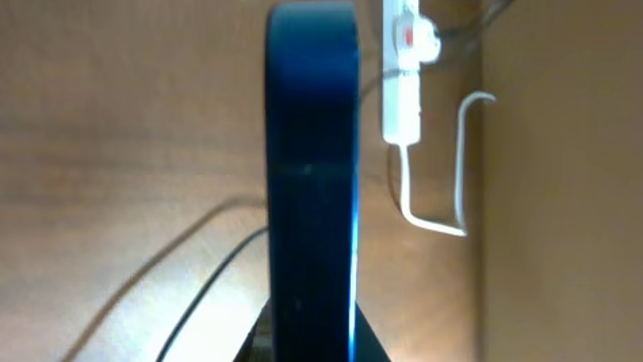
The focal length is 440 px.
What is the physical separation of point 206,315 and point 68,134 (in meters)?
0.167

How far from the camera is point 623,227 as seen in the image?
72.2 centimetres

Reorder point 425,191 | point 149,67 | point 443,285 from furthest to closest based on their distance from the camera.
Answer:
1. point 443,285
2. point 425,191
3. point 149,67

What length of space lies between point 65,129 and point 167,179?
0.245 feet

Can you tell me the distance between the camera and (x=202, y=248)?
0.336 metres

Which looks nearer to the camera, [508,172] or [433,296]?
[433,296]

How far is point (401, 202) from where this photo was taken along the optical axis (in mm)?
588

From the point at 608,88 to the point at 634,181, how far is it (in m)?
0.158

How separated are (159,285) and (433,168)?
0.468 m

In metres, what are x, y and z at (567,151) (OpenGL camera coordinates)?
(0.432, 0.053, -0.770)

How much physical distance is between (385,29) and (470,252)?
0.455 m

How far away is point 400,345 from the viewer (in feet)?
1.956

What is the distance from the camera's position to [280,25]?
56mm

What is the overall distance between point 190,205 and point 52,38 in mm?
140

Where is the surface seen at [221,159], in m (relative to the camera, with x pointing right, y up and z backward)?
(-0.079, 0.017, -0.347)

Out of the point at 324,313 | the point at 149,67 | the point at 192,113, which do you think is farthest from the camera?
the point at 192,113

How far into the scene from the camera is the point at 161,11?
301 mm

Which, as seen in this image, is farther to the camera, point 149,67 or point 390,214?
point 390,214

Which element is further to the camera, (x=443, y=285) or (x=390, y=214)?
(x=443, y=285)

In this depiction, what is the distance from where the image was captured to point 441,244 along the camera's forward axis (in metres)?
0.703

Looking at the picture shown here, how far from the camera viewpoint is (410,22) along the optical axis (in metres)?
0.513

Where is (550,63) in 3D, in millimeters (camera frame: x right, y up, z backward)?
(413, 213, -785)

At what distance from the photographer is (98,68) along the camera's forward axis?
0.268 metres
